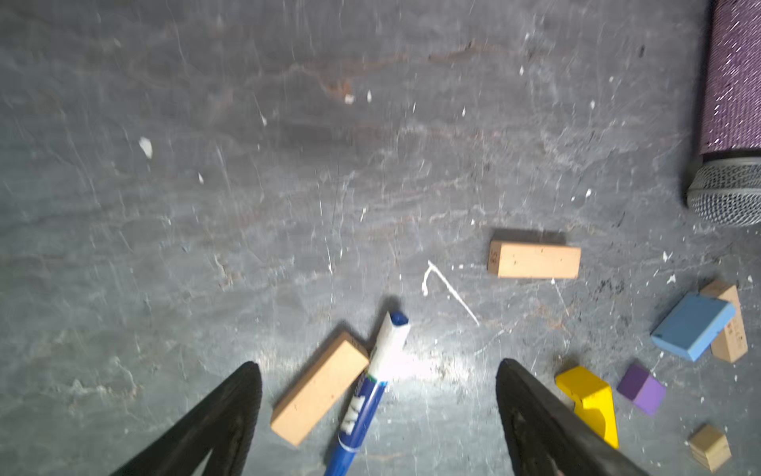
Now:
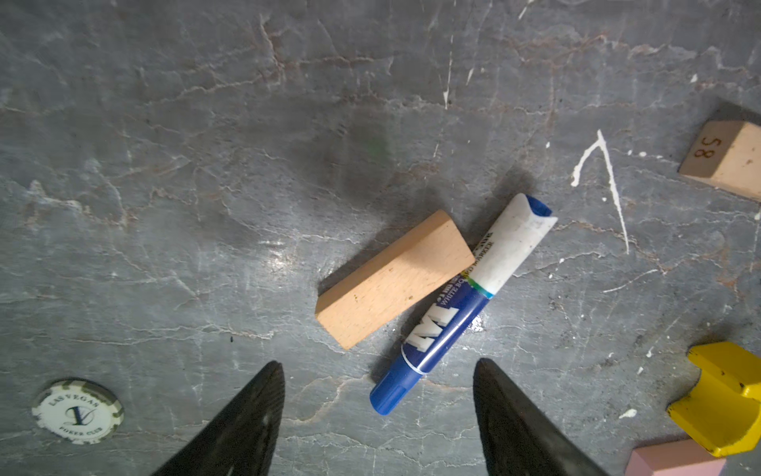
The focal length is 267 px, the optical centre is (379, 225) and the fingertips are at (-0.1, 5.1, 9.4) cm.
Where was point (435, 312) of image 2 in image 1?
[354, 402]
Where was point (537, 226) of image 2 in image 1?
[397, 333]
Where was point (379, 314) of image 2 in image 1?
[314, 413]
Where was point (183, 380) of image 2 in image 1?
out of view
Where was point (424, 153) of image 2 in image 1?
[325, 301]
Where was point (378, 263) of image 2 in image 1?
[306, 378]
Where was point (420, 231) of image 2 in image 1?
[330, 351]
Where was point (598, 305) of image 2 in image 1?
[474, 364]
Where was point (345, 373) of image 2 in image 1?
[303, 464]
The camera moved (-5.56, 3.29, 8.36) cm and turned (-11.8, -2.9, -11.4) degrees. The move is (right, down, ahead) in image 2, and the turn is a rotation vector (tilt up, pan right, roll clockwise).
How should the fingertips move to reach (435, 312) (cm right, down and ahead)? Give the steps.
In image 1: (354, 402)
Lens distortion: small
Without the rotation = (354, 402) rotated by (11.8, 2.9, 11.4) degrees = (344, 325)
Disparity in x = 344 − 435 = -91 px
Pixels from centre = 344 − 379 = -35 px
Depth = (focal length × move right − pixels from centre × move ahead) ÷ disparity = (267 × (-5.56) − (-35) × 8.36) ÷ (-91) = (-1484.52 − (-292.6)) ÷ (-91) = -1191.92 ÷ (-91) = 13.1 cm
Right of the camera ≈ 2.8 cm
Down from the camera ≈ 4.0 cm
From the fingertips = (right, down, depth) − fingertips = (2.8, 4.0, 13.1) − (-0.1, 5.1, 9.4) = (2.9, -1.1, 3.7) cm
Between the fingers? no
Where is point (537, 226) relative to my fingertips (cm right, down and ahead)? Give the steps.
In image 1: (397, 333)
Lens distortion: small
Without the rotation = (397, 333) rotated by (11.8, 2.9, 11.4) degrees = (394, 276)
Disparity in x = 394 − 537 = -143 px
Pixels from centre = 394 − 379 = 15 px
Depth = (focal length × move right − pixels from centre × move ahead) ÷ disparity = (267 × (-5.56) − 15 × 8.36) ÷ (-143) = (-1484.52 − 125.4) ÷ (-143) = -1609.92 ÷ (-143) = 11.3 cm
Right of the camera = (x − centre x) × depth ÷ focal length = (537 − 379) × 11.3 ÷ 267 = 6.7 cm
Down from the camera = (y − centre y) × depth ÷ focal length = (226 − 225) × 11.3 ÷ 267 = 0.0 cm
From the fingertips = (right, down, depth) − fingertips = (6.7, 0.0, 11.3) − (-0.1, 5.1, 9.4) = (6.8, -5.1, 1.9) cm
Between the fingers? no
